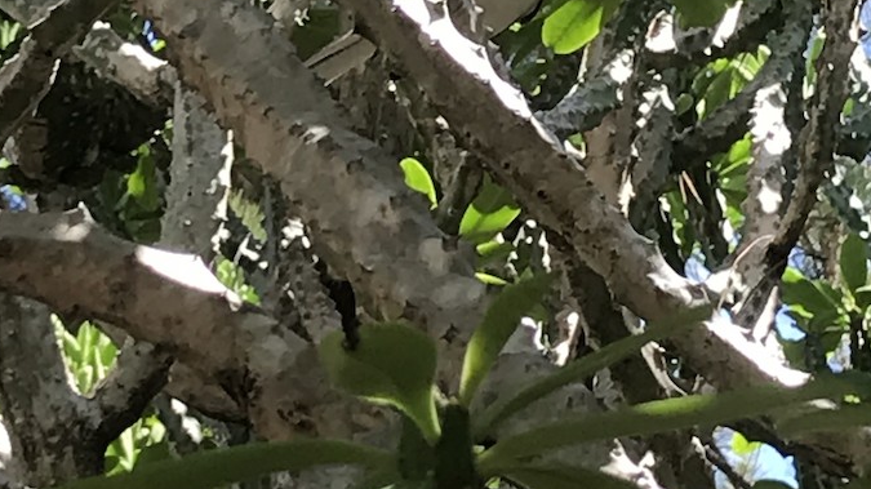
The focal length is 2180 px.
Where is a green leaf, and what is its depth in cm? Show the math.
Location: (662, 417)
Edge pixels: (481, 457), (863, 386)
Size in the image = sqrt((863 - 481)^2 + (457 - 386)^2) = 389 px
Real size: about 12.9 cm
Depth = focal length * real size / size in the image = 2180 * 12.9 / 389 = 72.3 cm
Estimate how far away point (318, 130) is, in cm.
100.3
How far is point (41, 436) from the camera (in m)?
1.308
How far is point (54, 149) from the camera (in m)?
1.659
